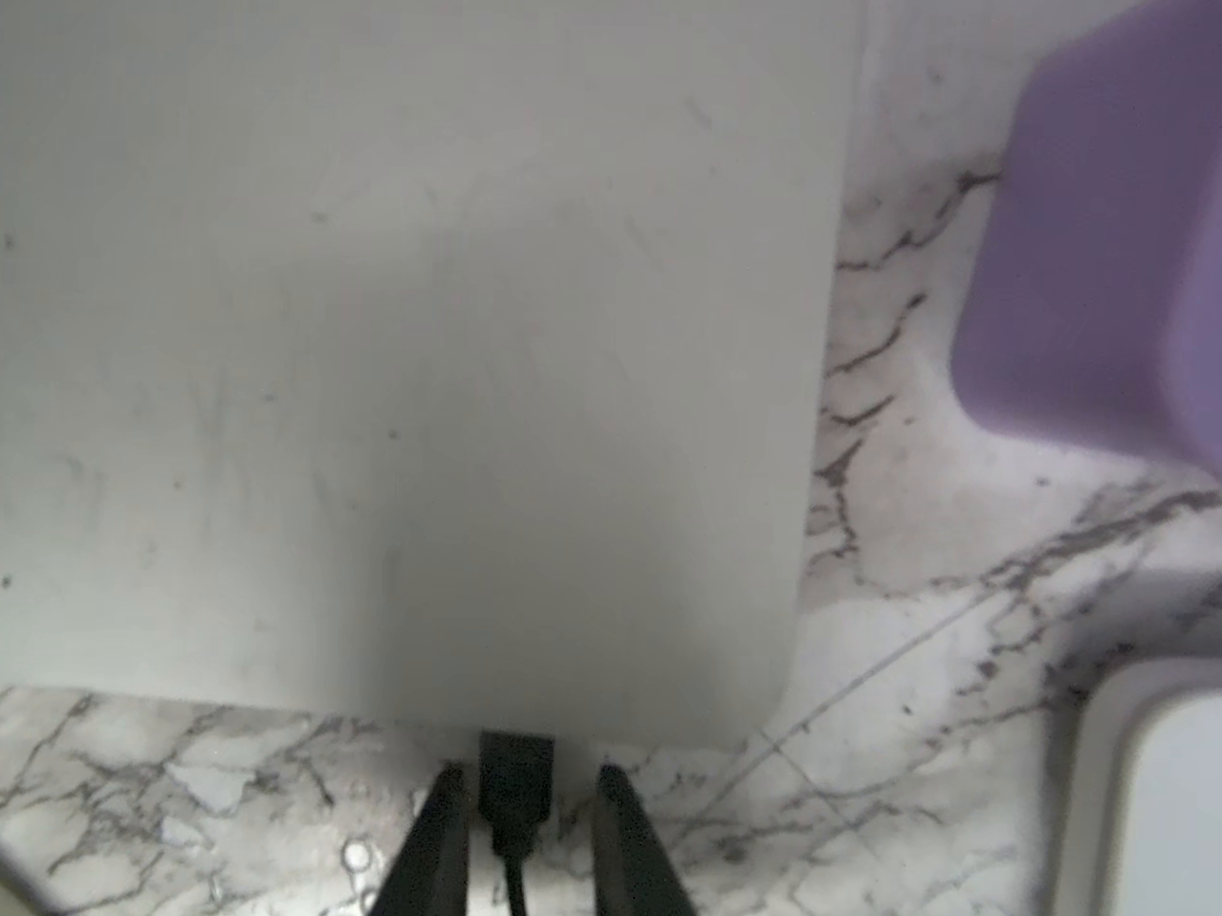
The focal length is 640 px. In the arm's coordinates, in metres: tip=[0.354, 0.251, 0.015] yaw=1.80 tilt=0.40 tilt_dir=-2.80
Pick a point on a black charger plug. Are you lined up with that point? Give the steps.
Black charger plug: pixel (516, 798)
Where the gripper would land: (539, 817)
Offset right in the picture ~ -0.003 m
Offset up in the picture ~ 0.005 m
Picture right, in the arm's axes = (cos(yaw), sin(yaw)) = (cos(1.80), sin(1.80)) = (-0.227, 0.974)
Picture up, in the arm's axes = (-sin(yaw), cos(yaw)) = (-0.974, -0.227)
Move = offset right * picture right + offset up * picture up = -0.003 * (-0.227, 0.974) + 0.005 * (-0.974, -0.227) = (-0.004, -0.004) m
New position = tip + move = (0.354, 0.251) + (-0.004, -0.004) = (0.350, 0.247) m
Distance to move = sqrt((-0.004)**2 + (-0.004)**2) = 0.006 m
Lined up (within 0.02 m)? 0.006 < 0.02, so yes
